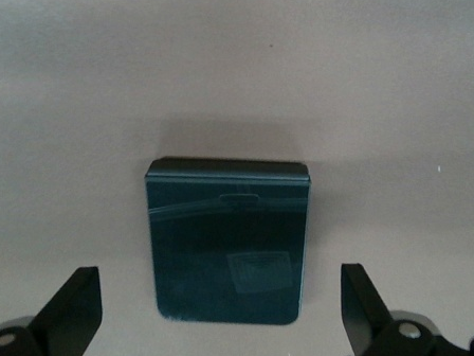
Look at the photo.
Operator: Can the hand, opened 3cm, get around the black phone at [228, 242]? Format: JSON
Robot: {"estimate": false}
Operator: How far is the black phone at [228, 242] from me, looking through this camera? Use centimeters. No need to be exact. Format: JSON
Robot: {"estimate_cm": 18}
